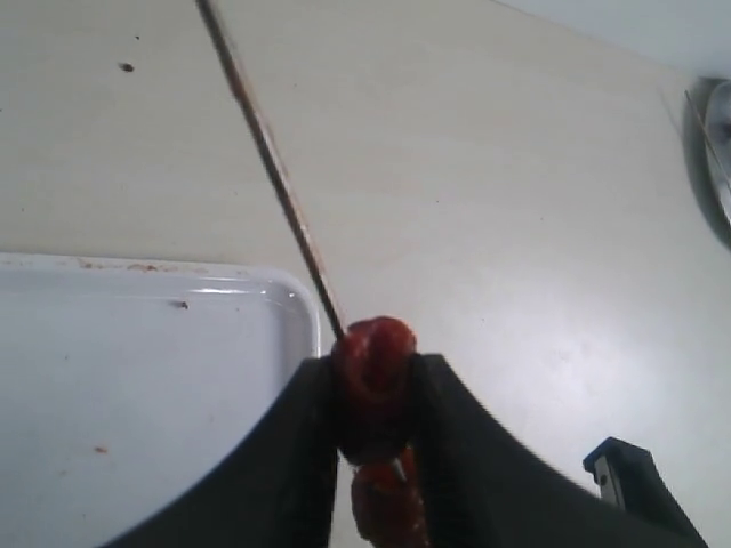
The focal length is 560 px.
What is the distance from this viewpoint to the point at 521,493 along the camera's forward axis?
0.068m

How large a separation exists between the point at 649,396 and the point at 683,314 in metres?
0.100

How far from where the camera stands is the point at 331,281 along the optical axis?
1.039ft

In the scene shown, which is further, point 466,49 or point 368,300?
point 466,49

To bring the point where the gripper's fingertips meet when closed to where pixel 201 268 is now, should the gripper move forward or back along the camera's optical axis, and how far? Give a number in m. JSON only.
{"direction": "forward", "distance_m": 0.148}

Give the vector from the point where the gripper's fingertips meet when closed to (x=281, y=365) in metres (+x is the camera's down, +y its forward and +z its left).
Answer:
(0.029, 0.172, 0.044)

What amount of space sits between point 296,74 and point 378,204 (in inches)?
3.52

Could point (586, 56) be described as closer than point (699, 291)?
Yes

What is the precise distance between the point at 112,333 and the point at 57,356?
0.022 m

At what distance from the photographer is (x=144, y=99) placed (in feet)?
0.893

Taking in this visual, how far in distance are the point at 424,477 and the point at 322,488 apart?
2.1cm

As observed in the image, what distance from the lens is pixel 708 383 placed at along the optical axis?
1.771ft

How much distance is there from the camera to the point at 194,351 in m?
0.267

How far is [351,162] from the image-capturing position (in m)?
0.337

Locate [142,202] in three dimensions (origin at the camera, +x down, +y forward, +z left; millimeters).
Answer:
(-21, 264, 103)

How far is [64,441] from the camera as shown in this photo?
23.2 cm

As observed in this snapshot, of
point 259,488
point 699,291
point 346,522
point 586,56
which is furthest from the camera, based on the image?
point 699,291

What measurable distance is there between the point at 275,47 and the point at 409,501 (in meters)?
0.266

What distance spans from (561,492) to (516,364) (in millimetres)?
340

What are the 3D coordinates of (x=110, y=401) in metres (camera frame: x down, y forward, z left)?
(0.066, 0.243, 0.109)

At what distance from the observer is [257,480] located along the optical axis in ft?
0.242

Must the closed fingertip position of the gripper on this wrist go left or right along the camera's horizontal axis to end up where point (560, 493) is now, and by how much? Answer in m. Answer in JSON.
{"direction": "right", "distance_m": 0.022}

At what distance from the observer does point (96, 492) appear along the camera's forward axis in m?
0.236

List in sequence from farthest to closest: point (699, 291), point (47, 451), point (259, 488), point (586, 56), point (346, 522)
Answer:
1. point (699, 291)
2. point (586, 56)
3. point (346, 522)
4. point (47, 451)
5. point (259, 488)

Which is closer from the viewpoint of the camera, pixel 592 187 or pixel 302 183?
pixel 302 183

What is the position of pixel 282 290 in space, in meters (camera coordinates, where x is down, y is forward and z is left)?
(0.022, 0.292, 0.042)

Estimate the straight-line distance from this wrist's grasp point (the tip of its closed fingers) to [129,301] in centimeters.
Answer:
17.1
